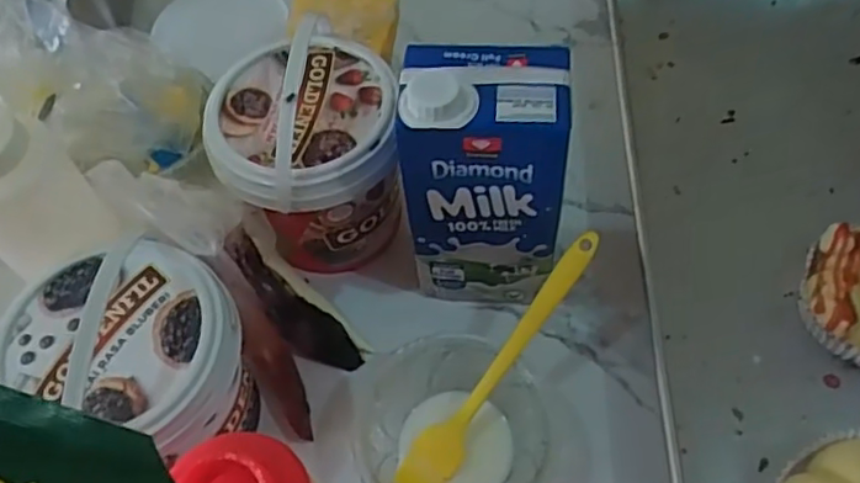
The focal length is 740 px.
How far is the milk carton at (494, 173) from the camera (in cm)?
46.8
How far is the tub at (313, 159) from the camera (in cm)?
50.3
